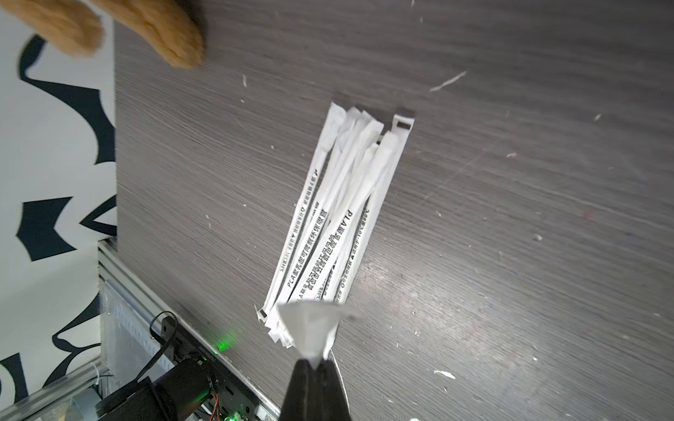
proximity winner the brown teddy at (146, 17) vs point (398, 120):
Point (398, 120)
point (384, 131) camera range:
9 inches
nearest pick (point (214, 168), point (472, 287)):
Point (472, 287)
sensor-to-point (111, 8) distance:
9 inches
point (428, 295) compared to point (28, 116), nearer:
Point (428, 295)
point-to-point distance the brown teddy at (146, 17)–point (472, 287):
14 inches
